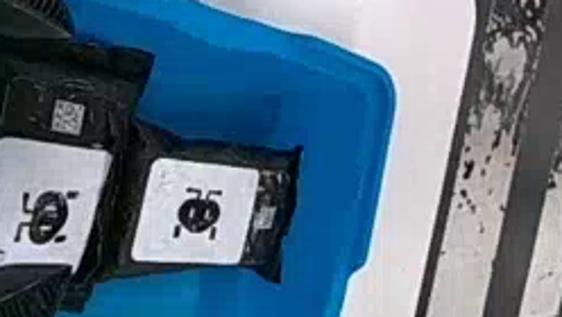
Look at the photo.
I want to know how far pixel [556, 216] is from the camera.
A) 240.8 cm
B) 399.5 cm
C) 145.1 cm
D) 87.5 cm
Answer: A
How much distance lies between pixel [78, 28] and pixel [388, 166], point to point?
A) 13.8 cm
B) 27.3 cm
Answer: B
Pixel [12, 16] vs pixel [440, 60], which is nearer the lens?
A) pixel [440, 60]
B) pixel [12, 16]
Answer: B
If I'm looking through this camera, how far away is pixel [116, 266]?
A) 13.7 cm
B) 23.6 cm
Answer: B
